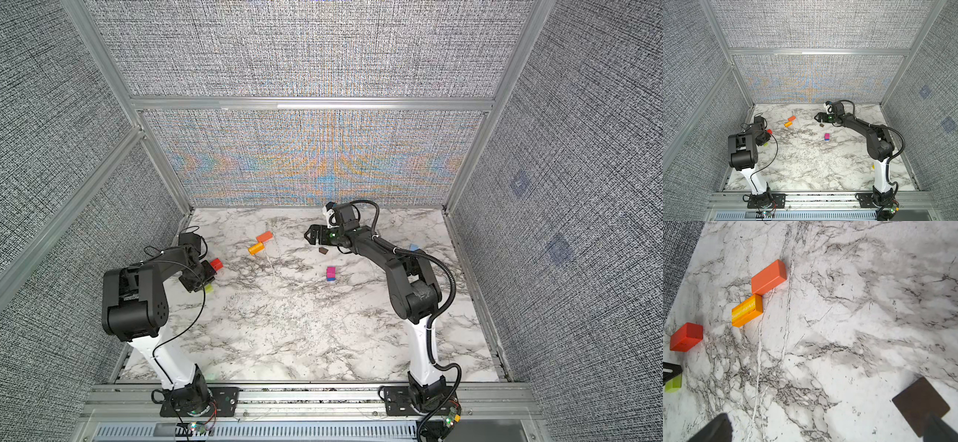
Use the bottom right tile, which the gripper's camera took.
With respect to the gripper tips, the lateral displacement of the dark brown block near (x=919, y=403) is 7 cm to the right.
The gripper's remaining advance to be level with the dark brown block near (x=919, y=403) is 5 cm.
